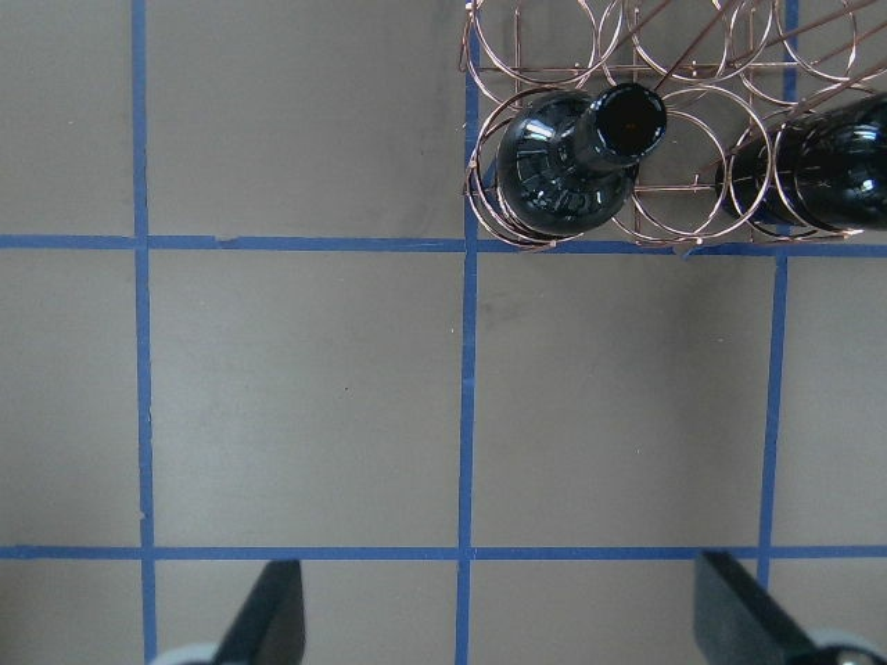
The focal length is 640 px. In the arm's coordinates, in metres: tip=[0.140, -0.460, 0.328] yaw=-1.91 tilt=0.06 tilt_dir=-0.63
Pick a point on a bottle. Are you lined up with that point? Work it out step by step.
Bottle: at (592, 130)
Where the gripper would land: (456, 395)
Error right in the picture ~ 0.044 m
Error up in the picture ~ 0.129 m
Picture right, in the arm's axes = (cos(yaw), sin(yaw)) = (cos(-1.91), sin(-1.91)) = (-0.333, -0.943)
Picture up, in the arm's axes = (-sin(yaw), cos(yaw)) = (0.943, -0.333)
Move = error right * picture right + error up * picture up = 0.044 * (-0.333, -0.943) + 0.129 * (0.943, -0.333) = (0.107, -0.084) m
Target = tip + move = (0.140, -0.460) + (0.107, -0.084) = (0.247, -0.544) m
Length of the move = sqrt(0.107**2 + (-0.084)**2) = 0.136 m
Lined up (within 0.02 m)? 0.136 >= 0.02, so no
